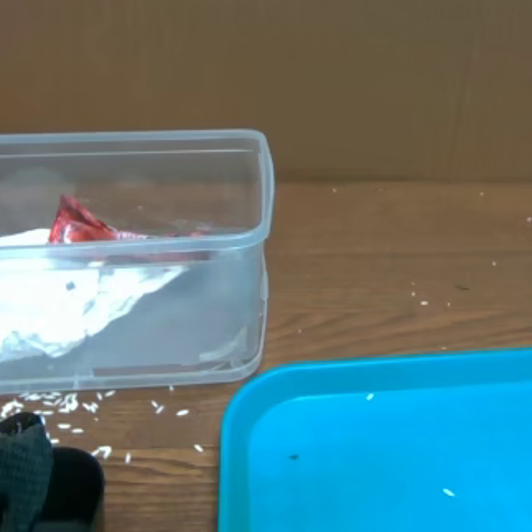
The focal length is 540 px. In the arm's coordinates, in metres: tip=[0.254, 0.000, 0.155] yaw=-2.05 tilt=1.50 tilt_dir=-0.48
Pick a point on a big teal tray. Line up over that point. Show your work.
Big teal tray: pixel (359, 435)
Going straight down, the gripper lands: below the picture
Error right in the picture ≈ 0.032 m
Error up in the picture ≈ 0.143 m
Picture right, in the arm's axes = (cos(yaw), sin(yaw)) = (cos(-2.05), sin(-2.05)) = (-0.461, -0.887)
Picture up, in the arm's axes = (-sin(yaw), cos(yaw)) = (0.887, -0.461)
Move = error right · picture right + error up · picture up = 0.032 · (-0.461, -0.887) + 0.143 · (0.887, -0.461) = (0.112, -0.094) m
Target = tip + move = (0.254, 0.000) + (0.112, -0.094) = (0.366, -0.094) m
Length of the move = √(0.112² + (-0.094)²) = 0.146 m
Lined up before the move (within 0.02 m)? 0.146 ≥ 0.02, so no
